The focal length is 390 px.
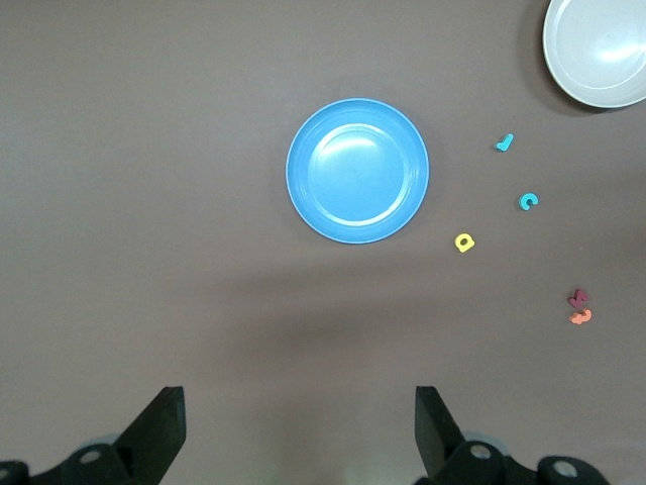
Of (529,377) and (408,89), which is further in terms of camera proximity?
(529,377)

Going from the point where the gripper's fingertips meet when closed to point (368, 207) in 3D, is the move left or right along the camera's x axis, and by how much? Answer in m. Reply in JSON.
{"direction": "right", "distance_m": 0.072}

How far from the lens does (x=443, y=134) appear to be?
21.79 inches

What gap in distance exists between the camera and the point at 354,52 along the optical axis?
532 mm

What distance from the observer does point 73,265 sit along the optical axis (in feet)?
1.893

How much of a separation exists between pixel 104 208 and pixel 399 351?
0.489 metres

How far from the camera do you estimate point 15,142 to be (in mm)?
546

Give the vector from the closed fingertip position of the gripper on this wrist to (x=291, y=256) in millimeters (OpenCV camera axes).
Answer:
(-41, -49, 416)

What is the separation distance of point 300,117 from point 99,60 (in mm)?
284

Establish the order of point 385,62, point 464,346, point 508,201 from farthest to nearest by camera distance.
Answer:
point 464,346 → point 508,201 → point 385,62

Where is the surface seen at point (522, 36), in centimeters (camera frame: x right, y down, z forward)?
(26.9, -28.8, 53.2)

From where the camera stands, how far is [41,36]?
1.714 feet

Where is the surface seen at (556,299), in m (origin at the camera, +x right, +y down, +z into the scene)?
(0.355, 0.081, 0.598)

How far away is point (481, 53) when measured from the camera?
535mm

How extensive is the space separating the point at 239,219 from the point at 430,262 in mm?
289

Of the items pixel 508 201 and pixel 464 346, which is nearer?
pixel 508 201

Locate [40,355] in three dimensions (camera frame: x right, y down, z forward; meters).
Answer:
(-0.442, 0.167, 0.600)

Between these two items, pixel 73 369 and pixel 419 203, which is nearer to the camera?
pixel 419 203

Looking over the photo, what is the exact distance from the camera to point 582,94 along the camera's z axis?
20.97 inches

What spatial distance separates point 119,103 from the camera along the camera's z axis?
53.9 cm

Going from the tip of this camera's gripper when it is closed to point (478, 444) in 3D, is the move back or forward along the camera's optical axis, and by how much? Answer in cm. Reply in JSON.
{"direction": "back", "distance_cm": 5.7}

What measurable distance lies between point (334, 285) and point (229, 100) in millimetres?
303

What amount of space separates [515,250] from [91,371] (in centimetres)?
67.7

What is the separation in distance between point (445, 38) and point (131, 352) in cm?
64.8

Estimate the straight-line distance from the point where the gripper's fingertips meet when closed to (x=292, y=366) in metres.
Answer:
0.464

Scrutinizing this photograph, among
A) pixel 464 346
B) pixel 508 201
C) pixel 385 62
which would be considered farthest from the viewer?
pixel 464 346

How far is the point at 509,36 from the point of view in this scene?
1.744ft
